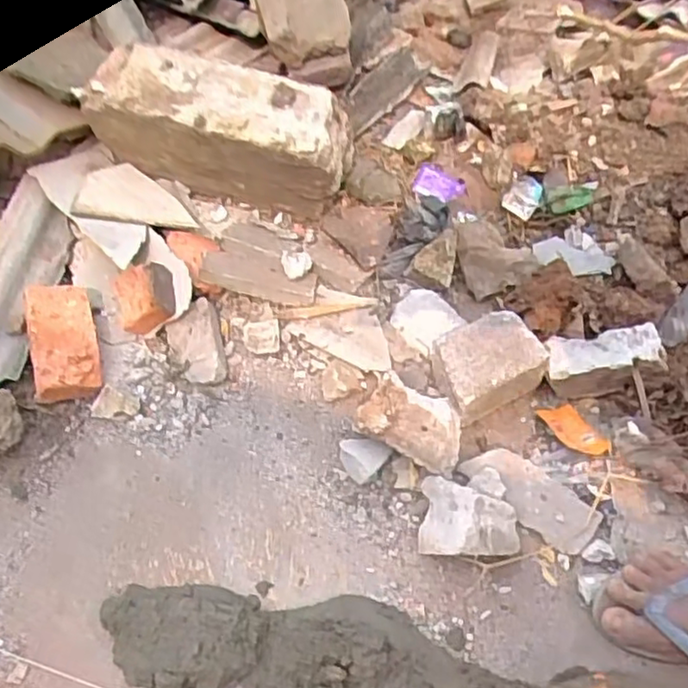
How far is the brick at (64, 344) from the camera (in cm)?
92.9
